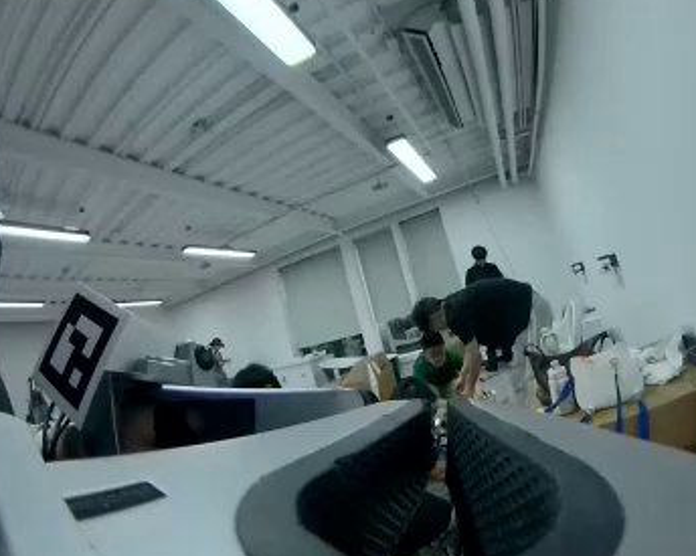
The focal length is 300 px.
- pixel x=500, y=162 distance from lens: 3.23 metres
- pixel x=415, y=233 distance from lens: 4.63 metres
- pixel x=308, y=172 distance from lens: 3.45 metres
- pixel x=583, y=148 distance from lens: 1.59 metres
